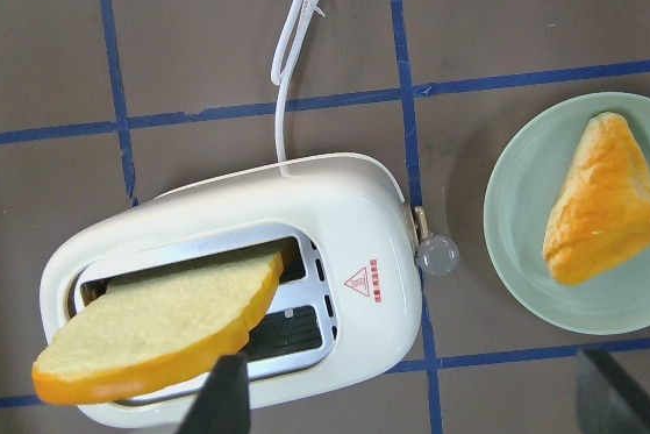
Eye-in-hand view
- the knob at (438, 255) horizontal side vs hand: right
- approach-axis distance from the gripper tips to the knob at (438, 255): 161mm
